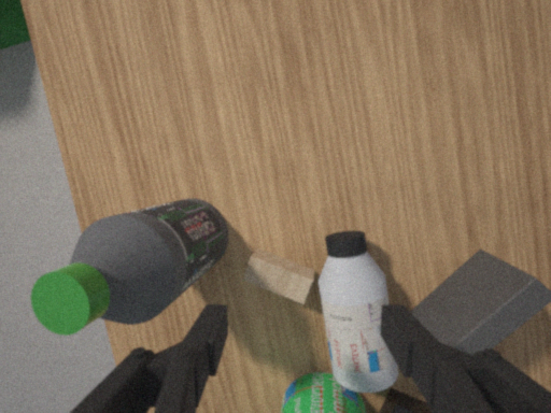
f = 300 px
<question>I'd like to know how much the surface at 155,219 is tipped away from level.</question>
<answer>90 degrees</answer>
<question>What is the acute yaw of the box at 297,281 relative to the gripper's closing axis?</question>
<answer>20 degrees</answer>
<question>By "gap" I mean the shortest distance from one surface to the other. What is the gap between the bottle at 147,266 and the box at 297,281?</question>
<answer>3 centimeters</answer>
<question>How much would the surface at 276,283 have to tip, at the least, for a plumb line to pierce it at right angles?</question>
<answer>0 degrees</answer>
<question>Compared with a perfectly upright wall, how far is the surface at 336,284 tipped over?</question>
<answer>49 degrees</answer>
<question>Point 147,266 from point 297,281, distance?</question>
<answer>12 centimeters</answer>
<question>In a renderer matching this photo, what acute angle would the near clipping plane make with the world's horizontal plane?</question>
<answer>12 degrees</answer>
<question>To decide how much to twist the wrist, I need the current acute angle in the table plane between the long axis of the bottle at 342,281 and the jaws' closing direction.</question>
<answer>81 degrees</answer>
